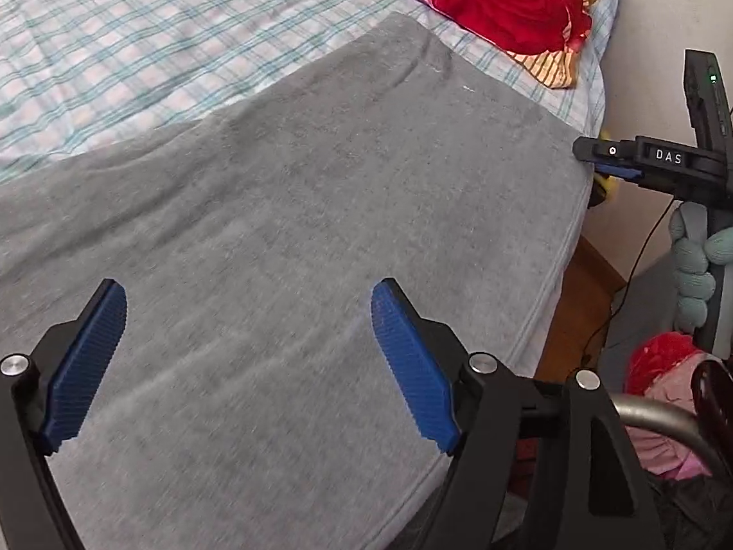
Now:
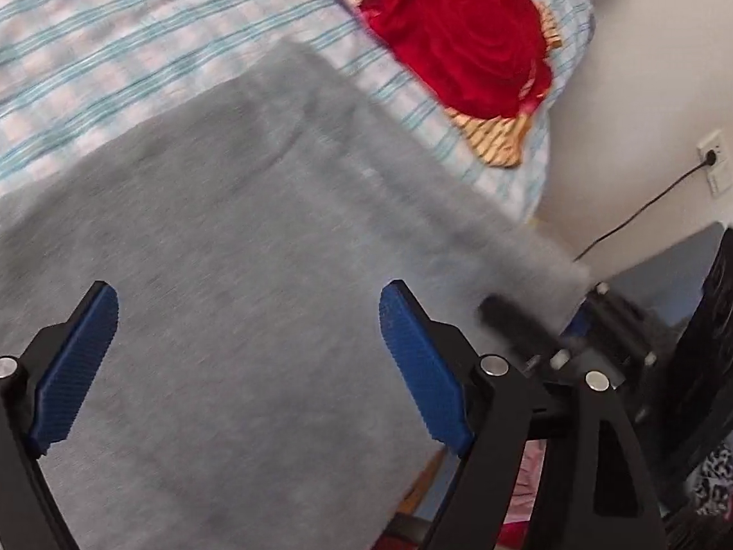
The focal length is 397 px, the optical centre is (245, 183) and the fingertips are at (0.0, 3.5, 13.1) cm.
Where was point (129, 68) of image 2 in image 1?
[279, 45]
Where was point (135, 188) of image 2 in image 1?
[310, 99]
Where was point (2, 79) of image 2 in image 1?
[189, 57]
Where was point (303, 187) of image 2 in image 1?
[422, 97]
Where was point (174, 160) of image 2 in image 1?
[331, 85]
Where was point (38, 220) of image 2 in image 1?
[250, 116]
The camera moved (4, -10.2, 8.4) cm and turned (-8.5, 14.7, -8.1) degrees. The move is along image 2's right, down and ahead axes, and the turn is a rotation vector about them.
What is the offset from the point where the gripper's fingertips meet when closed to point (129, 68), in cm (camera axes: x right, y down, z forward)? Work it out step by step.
In image 1: (279, 45)
Lens distortion: small
Without the rotation = (279, 45) rotated by (8.5, -14.7, 8.1) degrees = (200, -27)
Parallax in y = -27 - 68 = -95 px
Pixels from centre = -27 - 183 = -210 px
Depth = (focal length * move down - pixels from centre * move ahead) / parallax = (397 * (-10.2) - (-210) * 8.4) / (-95) = (-4049.4 - (-1764)) / (-95) = -2285.4 / (-95) = 24.1 cm
Right of the camera: about -7.5 cm
Down from the camera: about -7.5 cm
Offset = (right, down, depth) - fingertips = (-7.5, -7.5, 24.1) - (0.0, 3.5, 13.1) = (-7.5, -11.0, 11.0) cm
Between the fingers? no
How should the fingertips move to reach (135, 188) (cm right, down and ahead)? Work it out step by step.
In image 1: (310, 99)
Lens distortion: small
Without the rotation = (310, 99) rotated by (8.5, -14.7, 8.1) degrees = (224, 40)
Parallax in y = 40 - 188 = -148 px
Pixels from centre = 40 - 183 = -143 px
Depth = (focal length * move down - pixels from centre * move ahead) / parallax = (397 * (-10.2) - (-143) * 8.4) / (-148) = (-4049.4 - (-1201.2)) / (-148) = -2848.2 / (-148) = 19.2 cm
Right of the camera: about -5.5 cm
Down from the camera: about 0.2 cm
Offset = (right, down, depth) - fingertips = (-5.5, 0.2, 19.2) - (0.0, 3.5, 13.1) = (-5.5, -3.3, 6.1) cm
Between the fingers? no
